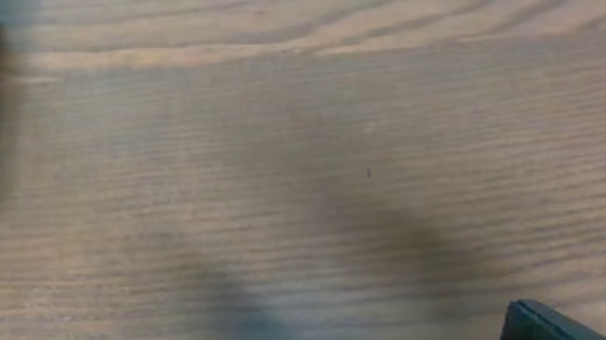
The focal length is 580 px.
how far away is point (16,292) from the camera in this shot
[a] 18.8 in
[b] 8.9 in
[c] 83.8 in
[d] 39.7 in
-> [b]
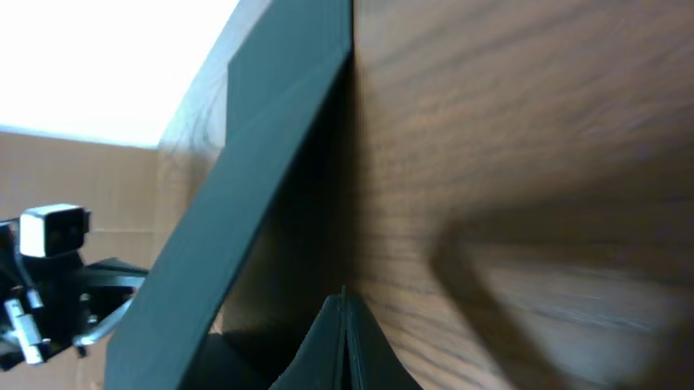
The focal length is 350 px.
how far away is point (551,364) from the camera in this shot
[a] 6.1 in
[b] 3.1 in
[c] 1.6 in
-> [b]
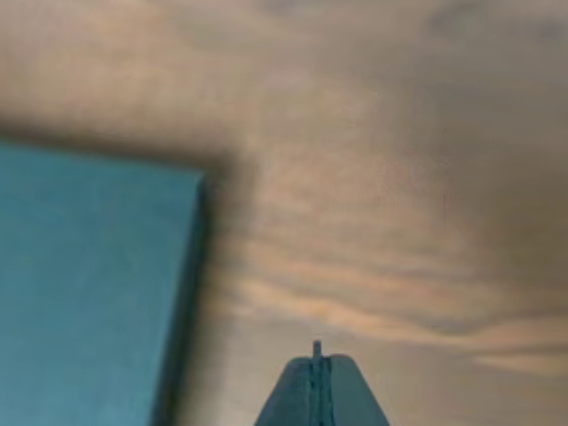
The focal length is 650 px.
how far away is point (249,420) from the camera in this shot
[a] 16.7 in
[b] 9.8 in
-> [a]
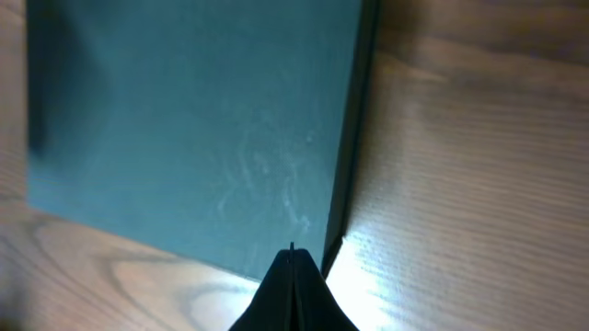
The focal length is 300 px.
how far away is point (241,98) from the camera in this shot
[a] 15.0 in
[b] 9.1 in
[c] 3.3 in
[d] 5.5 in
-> [d]
